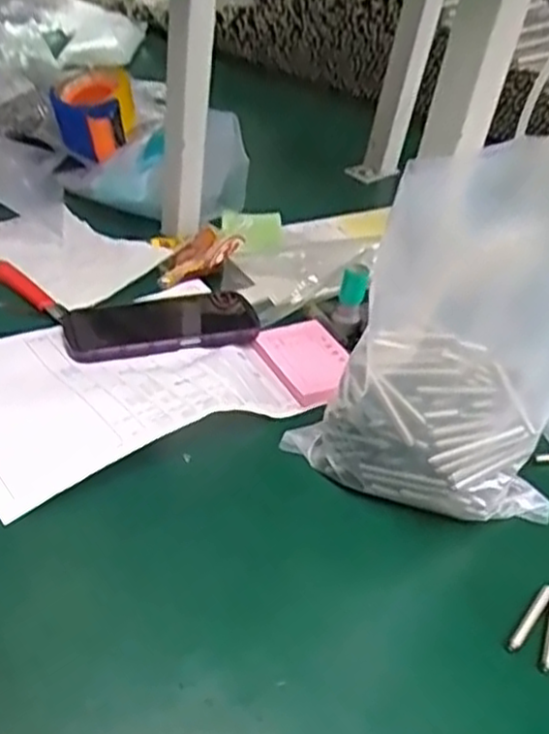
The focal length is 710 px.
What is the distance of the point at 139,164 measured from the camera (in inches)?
32.89

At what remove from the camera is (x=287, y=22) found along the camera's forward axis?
1431 millimetres

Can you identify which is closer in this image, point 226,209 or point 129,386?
point 129,386

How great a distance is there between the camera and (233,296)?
2.539ft

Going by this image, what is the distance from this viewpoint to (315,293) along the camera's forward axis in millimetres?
716

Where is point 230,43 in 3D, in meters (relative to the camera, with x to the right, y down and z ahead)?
(-0.102, -0.587, 1.532)

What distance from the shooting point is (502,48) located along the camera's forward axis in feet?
1.767

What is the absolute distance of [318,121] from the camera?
1385mm

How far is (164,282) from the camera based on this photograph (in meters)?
0.737

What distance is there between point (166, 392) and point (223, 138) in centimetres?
39.0

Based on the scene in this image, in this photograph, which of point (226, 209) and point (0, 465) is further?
point (226, 209)

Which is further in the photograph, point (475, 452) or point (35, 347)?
point (35, 347)

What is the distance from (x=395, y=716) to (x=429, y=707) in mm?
21

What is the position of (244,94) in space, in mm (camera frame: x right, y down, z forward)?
(-68, -448, 1378)

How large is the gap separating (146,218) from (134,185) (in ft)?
0.149

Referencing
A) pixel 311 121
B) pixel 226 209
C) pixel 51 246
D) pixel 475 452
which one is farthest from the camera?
pixel 311 121

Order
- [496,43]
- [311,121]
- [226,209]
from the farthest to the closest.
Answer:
[311,121], [226,209], [496,43]

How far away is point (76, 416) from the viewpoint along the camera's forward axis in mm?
537

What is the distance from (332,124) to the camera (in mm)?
1389

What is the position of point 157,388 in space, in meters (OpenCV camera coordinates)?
(-0.095, 0.019, 0.573)

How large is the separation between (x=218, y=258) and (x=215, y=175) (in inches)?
6.65

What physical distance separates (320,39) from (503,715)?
4.067ft

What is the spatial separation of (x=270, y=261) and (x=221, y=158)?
138mm
